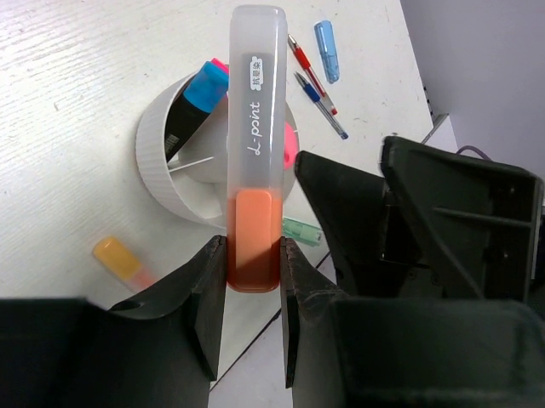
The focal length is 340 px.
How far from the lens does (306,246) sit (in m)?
0.50

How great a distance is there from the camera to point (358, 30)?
1.781 ft

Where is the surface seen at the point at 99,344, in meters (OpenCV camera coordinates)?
(-0.021, 0.018, 0.042)

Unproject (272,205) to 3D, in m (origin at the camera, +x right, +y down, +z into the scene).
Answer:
(0.003, -0.001, 0.136)

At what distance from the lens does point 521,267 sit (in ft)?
0.47

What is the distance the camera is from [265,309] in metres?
0.46

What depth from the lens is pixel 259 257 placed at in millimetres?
137

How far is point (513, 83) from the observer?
640 mm

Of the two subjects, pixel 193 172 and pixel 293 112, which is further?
pixel 293 112

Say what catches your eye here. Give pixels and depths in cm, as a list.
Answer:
- white cup (152, 140): 27.4 cm
- table (69, 76): 29.6 cm
- blue highlighter (328, 50): 48.6 cm
- held highlighter (256, 170): 13.6 cm

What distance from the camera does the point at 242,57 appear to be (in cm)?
13.1

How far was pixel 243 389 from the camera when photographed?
0.44m

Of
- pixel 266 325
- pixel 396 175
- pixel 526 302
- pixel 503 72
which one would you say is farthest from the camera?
pixel 503 72

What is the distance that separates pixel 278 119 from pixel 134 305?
91mm

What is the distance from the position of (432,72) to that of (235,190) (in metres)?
0.75

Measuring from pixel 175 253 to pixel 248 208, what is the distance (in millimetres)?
259

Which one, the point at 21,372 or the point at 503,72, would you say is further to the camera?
the point at 503,72

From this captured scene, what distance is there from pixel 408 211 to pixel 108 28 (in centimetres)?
32.3
